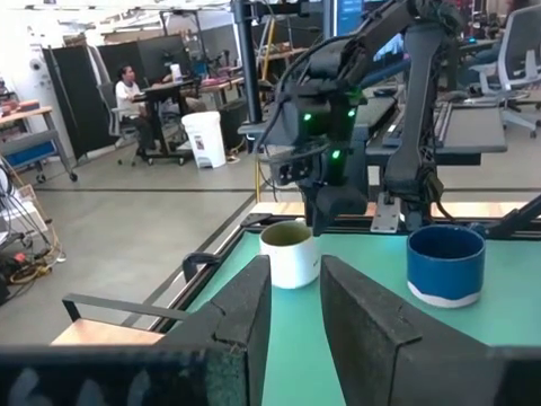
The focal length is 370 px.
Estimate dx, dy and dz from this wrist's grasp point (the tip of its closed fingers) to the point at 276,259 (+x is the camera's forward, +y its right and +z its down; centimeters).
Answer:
(49.5, 0.2, 7.4)

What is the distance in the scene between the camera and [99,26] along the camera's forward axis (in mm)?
5253

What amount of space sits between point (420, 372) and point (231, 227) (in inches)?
113.06

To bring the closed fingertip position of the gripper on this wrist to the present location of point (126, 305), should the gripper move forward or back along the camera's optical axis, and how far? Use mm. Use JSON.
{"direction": "forward", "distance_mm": 257}

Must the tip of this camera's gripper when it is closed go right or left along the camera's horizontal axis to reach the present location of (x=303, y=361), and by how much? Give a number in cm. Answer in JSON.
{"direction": "right", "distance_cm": 3.6}

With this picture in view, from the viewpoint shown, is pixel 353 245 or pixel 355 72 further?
pixel 353 245

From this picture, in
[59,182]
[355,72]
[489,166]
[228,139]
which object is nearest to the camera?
[355,72]

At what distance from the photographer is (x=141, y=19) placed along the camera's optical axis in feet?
17.42

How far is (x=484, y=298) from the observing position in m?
0.53

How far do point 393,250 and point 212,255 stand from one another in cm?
34.8

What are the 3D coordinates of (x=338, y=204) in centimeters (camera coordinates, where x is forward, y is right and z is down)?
(48.1, 8.9, 0.2)

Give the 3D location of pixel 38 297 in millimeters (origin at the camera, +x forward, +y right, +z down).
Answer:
(2431, -1583, 643)

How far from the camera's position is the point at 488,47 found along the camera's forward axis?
11.499 ft

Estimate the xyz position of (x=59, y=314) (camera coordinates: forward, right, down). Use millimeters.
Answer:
(2215, -1313, 690)

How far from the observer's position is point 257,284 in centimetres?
8.2

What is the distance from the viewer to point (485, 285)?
1.810ft

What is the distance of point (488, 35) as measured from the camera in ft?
12.44

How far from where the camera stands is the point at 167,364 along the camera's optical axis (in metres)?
0.04

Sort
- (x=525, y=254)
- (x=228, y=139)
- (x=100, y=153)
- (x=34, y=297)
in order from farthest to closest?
(x=100, y=153), (x=228, y=139), (x=34, y=297), (x=525, y=254)

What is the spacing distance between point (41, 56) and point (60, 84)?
1.898 feet

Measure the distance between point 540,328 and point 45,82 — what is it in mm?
6312

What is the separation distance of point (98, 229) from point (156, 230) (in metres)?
0.65

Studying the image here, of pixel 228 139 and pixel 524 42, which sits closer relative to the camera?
pixel 524 42

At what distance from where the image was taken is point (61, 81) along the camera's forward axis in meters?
5.00

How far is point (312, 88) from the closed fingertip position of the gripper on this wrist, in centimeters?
39.0

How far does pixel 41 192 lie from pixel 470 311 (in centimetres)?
545.4

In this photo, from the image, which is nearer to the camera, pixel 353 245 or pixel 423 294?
pixel 423 294
